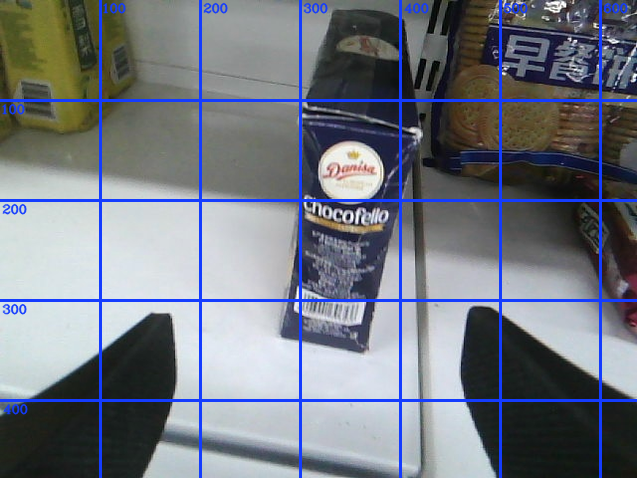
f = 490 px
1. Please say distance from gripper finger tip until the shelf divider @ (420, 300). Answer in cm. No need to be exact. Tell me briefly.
About 17cm.
